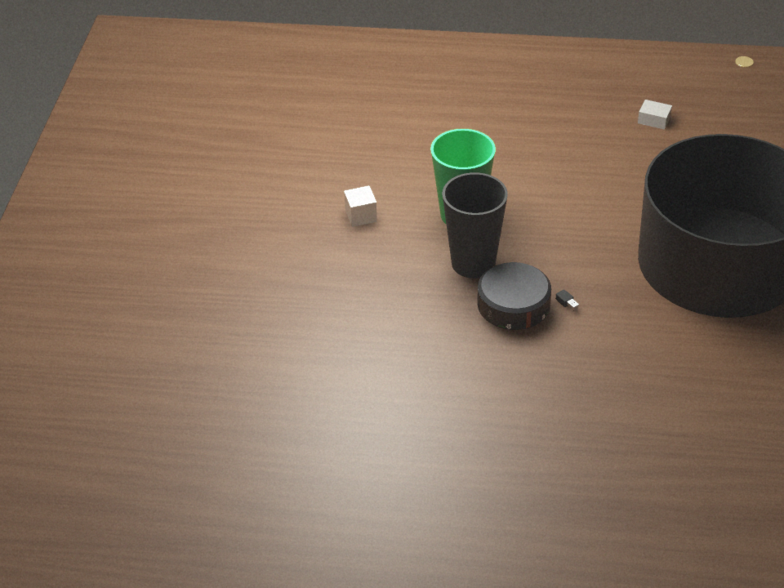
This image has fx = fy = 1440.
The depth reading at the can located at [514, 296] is 1.65 m.
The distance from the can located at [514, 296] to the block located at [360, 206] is 0.25 m.
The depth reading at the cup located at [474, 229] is 1.66 m.
